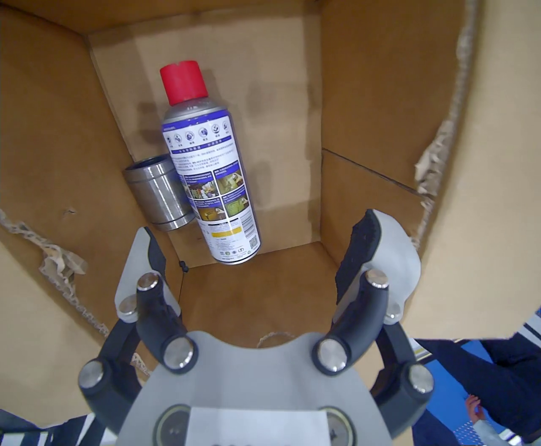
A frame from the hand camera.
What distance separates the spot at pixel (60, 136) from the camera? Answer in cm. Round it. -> Estimated at 12 centimeters.
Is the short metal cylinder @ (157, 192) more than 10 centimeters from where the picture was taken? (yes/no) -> yes
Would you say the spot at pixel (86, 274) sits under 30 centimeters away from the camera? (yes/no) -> yes
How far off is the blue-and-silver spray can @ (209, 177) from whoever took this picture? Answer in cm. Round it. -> 18 centimeters.
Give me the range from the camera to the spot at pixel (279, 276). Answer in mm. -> Looks like 277 millimeters.
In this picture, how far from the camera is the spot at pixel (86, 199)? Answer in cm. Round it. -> I'd estimate 14 centimeters.
